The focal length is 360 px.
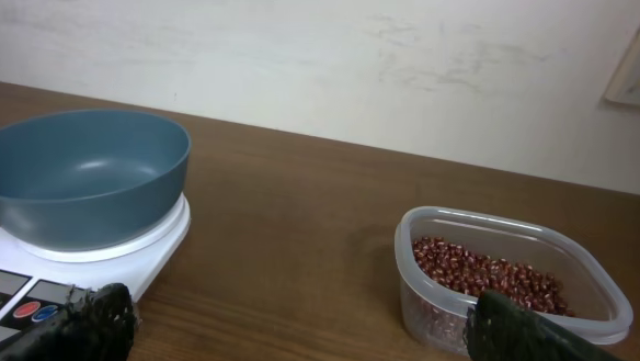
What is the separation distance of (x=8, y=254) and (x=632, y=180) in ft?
2.715

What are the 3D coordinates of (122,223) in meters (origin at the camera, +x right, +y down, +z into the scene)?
(-0.151, 0.032, 0.264)

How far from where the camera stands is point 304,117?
62.2cm

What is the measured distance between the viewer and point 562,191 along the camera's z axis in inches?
22.64

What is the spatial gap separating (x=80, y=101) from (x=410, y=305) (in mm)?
670

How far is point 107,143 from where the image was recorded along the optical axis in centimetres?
36.1

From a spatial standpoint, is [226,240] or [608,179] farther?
[608,179]

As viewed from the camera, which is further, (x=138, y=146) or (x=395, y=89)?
(x=395, y=89)

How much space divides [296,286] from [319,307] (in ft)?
0.097

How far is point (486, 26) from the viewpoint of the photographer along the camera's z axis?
0.516m

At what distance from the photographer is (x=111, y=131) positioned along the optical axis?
1.179 ft

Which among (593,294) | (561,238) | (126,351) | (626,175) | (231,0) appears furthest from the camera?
(626,175)

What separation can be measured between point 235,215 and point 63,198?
0.553 feet

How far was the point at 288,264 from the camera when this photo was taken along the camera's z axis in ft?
1.152

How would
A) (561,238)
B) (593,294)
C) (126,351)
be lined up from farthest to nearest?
(561,238) → (593,294) → (126,351)

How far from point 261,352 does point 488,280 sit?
197 mm

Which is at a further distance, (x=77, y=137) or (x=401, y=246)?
(x=77, y=137)

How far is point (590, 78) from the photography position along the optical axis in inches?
20.83

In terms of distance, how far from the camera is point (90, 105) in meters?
0.626

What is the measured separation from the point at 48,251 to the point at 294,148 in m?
0.372

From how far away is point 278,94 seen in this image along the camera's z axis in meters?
0.609

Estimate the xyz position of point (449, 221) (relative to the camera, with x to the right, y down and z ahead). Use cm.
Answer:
(11.8, 3.7, 33.1)

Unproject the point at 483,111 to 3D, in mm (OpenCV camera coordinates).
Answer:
(261, -110, 574)
